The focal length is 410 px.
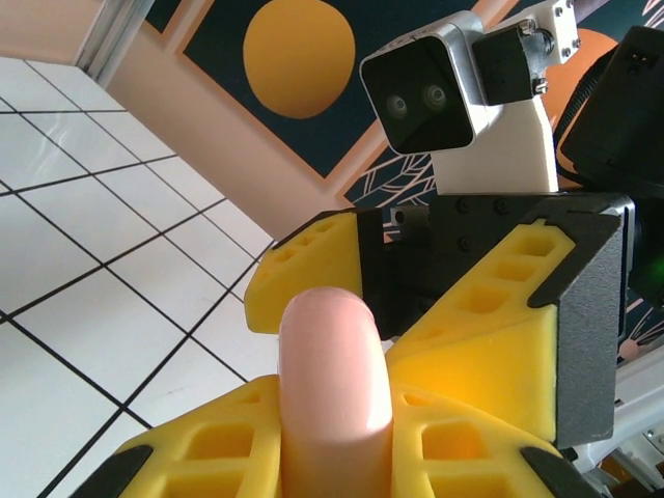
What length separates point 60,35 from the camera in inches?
23.31

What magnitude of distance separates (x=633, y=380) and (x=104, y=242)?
1.710ft

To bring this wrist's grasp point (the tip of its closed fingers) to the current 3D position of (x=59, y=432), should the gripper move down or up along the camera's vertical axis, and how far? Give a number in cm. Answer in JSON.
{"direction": "down", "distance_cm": 7.8}

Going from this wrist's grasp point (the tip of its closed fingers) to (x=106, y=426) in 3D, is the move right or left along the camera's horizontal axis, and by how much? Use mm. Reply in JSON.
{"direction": "left", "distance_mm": 152}

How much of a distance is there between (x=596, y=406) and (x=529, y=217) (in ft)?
0.18

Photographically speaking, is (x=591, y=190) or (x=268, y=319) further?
(x=591, y=190)

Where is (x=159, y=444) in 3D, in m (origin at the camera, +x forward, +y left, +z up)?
(0.068, 0.028, -0.032)

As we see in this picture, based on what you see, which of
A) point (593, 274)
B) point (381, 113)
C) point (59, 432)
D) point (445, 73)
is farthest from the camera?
point (59, 432)

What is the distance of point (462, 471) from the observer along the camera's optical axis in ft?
0.20

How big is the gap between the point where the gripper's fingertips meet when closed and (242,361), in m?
0.34

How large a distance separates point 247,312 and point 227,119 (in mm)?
603

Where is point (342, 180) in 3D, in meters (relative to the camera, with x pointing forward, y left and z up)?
(0.687, -0.022, 0.119)

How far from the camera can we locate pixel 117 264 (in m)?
0.39

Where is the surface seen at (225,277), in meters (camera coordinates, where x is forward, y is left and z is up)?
(0.492, 0.125, -0.031)

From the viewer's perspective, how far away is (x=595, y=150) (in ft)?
0.60

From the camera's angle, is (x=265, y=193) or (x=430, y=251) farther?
(x=265, y=193)

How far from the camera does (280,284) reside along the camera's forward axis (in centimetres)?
15.5

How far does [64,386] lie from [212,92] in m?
0.53

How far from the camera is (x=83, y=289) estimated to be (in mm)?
339

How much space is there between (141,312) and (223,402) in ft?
1.05

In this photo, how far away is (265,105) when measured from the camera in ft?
2.19

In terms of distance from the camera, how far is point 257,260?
57.5 centimetres

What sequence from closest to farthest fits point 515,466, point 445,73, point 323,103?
point 515,466 < point 445,73 < point 323,103

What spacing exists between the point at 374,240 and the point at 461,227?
3.8 cm

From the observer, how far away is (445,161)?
0.17 metres

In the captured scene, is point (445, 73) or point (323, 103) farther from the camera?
point (323, 103)

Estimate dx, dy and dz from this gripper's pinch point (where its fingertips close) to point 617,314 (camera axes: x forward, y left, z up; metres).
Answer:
(0.012, -0.073, 0.018)
